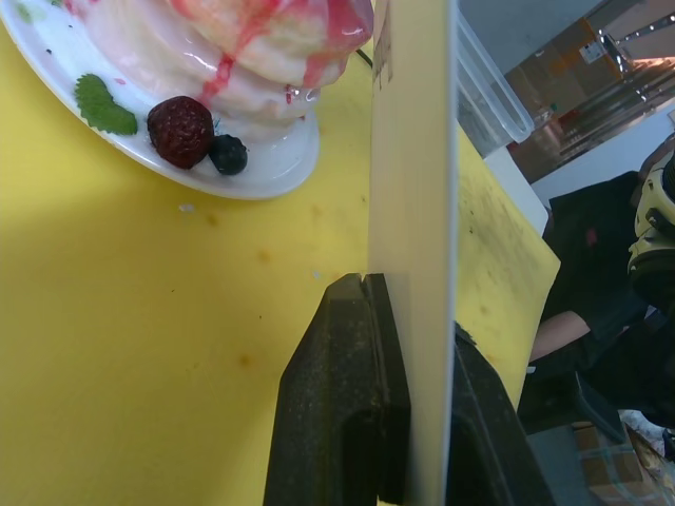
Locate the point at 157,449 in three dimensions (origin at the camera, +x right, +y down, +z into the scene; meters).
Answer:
(-0.044, 0.049, 0.101)

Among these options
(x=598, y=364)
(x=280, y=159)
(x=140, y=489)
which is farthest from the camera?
(x=598, y=364)

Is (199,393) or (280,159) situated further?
(280,159)

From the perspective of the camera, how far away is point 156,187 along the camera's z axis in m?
0.14

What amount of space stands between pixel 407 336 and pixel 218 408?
7.5cm

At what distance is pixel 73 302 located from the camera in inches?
4.06

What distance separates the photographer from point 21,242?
10.1 cm

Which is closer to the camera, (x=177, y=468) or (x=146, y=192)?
(x=177, y=468)

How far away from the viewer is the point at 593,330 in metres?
0.85

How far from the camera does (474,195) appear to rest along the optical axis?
374 mm

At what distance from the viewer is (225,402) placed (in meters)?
0.12

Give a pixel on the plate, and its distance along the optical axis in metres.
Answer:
[268,174], 0.148 metres

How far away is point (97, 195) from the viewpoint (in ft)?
0.40

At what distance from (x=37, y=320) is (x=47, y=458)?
3.0 centimetres

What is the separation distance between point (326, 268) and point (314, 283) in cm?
1.1

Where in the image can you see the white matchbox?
[412, 189]

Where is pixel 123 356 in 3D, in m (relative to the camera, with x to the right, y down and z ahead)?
(-0.054, 0.028, 0.105)

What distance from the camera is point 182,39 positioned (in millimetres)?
119

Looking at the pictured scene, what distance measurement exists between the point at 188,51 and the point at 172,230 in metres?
0.05
